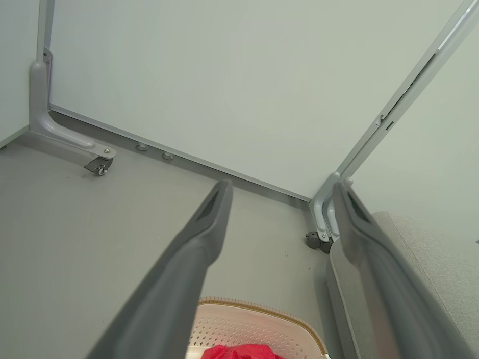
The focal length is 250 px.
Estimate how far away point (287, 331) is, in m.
0.500
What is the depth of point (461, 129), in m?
0.908
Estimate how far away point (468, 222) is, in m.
1.214
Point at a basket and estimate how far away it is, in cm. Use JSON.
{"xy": [232, 323], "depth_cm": 48.0}
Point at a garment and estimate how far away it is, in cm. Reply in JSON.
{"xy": [248, 355], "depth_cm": 45.4}
